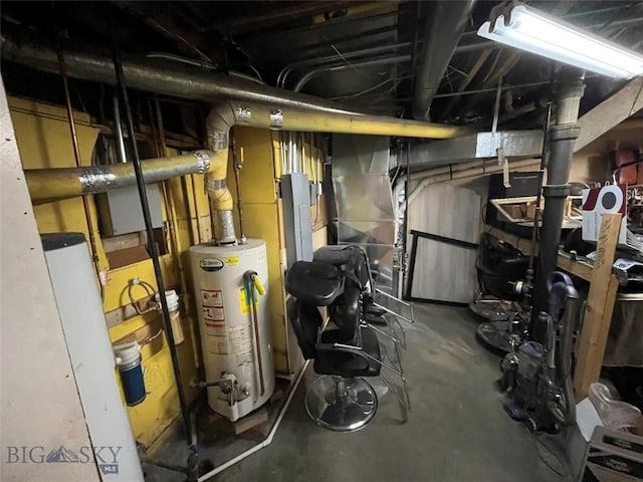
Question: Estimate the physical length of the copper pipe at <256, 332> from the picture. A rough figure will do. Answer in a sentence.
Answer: Along its longest axis, the copper pipe at <256, 332> measures 0.7 meters.

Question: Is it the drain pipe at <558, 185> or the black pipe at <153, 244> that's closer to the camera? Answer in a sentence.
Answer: Comparing the drain pipe at <558, 185> with the black pipe at <153, 244>, the nearer to the camera is the black pipe.

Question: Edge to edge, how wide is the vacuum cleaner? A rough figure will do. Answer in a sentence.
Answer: The real width of the vacuum cleaner is roughly 0.4 meters.

